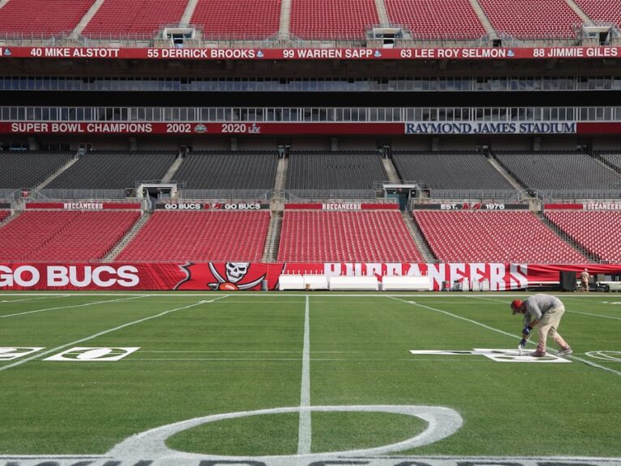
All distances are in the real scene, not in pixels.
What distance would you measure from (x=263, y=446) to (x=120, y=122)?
5232 centimetres

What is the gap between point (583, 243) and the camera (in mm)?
39738

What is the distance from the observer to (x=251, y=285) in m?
35.0

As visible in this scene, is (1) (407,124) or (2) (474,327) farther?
(1) (407,124)

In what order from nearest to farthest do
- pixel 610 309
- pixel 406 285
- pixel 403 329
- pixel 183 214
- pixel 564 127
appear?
pixel 403 329 < pixel 610 309 < pixel 406 285 < pixel 183 214 < pixel 564 127

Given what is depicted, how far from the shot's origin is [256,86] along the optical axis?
54.9m

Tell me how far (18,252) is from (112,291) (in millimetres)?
10147

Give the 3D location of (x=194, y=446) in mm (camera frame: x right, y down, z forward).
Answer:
(-1091, 2003, 5686)

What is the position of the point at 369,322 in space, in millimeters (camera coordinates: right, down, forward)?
(1648, 2515, 17130)

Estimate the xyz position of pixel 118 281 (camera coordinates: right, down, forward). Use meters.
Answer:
(-11.12, 2.83, 34.94)

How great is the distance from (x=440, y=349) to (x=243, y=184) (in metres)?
38.2

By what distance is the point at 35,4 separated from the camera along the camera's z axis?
2383 inches

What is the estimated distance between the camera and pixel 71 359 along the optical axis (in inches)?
407

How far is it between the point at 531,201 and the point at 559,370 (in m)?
39.0

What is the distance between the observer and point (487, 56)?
50.0 m

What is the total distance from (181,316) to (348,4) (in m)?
52.1

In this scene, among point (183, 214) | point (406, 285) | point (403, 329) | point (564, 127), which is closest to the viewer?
point (403, 329)

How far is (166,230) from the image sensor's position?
4256 cm

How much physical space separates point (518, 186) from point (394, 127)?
478 inches

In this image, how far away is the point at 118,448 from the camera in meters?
5.60

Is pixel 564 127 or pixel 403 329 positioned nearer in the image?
pixel 403 329

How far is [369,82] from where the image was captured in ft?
181

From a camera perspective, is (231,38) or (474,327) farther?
(231,38)
